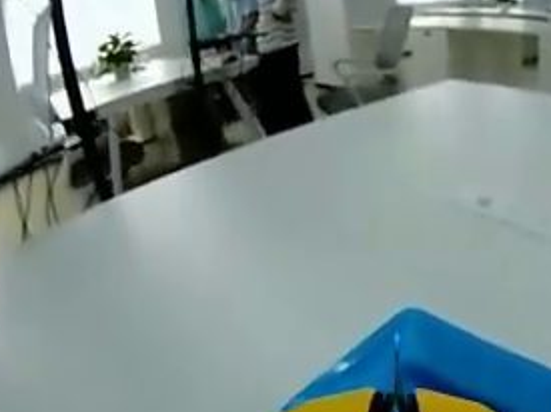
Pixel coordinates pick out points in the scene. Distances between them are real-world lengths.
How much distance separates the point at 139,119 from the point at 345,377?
2.955 m

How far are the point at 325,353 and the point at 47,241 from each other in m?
0.512

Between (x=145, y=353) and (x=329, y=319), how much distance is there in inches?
6.82

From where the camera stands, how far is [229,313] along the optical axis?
393 mm

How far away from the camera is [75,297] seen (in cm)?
46.2

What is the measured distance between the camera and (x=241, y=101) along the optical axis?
215.4cm

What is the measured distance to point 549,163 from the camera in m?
0.525

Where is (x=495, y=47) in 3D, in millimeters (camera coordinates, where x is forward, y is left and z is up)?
(2694, -1603, 1210)

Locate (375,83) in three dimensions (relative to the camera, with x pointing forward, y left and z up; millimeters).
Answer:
(2153, -520, 661)

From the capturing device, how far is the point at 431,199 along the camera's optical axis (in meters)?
0.503

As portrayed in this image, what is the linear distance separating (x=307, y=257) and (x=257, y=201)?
6.57 inches

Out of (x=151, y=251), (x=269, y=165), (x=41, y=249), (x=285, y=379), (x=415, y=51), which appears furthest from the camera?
(x=415, y=51)

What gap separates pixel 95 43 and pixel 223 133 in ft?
7.419

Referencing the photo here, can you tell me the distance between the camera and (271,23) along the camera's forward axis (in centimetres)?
186.8

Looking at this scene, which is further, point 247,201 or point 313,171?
point 313,171

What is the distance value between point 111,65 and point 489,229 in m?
2.907

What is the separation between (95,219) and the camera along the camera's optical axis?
2.144 ft

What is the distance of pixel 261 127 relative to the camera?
2.208 metres

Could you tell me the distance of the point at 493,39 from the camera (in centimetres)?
265.2

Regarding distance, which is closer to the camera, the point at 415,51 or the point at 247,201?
the point at 247,201

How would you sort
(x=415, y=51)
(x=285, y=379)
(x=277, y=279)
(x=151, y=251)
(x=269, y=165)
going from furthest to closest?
1. (x=415, y=51)
2. (x=269, y=165)
3. (x=151, y=251)
4. (x=277, y=279)
5. (x=285, y=379)

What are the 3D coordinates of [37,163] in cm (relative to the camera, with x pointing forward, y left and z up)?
(66.5, 43.1, 6.6)

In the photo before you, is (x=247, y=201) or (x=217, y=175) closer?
(x=247, y=201)
